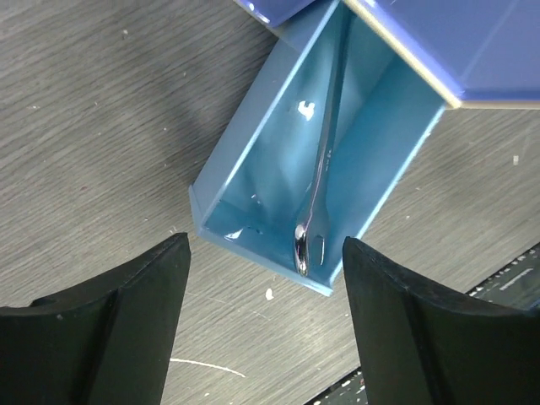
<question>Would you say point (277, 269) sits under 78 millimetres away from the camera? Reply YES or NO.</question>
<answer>NO</answer>
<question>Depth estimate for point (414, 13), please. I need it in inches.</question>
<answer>~4.5 inches</answer>
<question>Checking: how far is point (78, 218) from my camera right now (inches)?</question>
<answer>~7.5 inches</answer>
